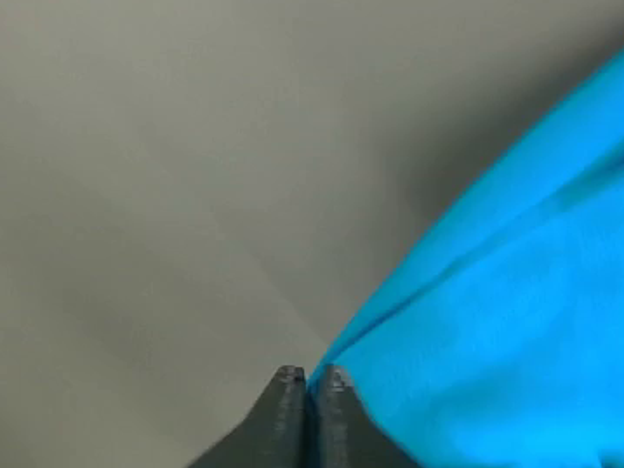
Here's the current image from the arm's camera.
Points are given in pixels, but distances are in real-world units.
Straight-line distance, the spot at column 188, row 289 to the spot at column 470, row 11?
14.6 centimeters
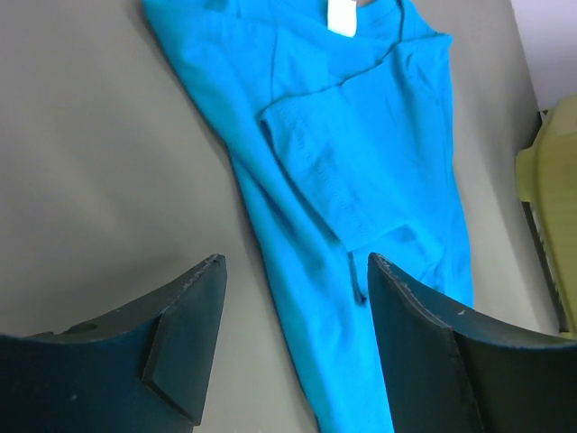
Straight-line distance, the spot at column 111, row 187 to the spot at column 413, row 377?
12.4 centimeters
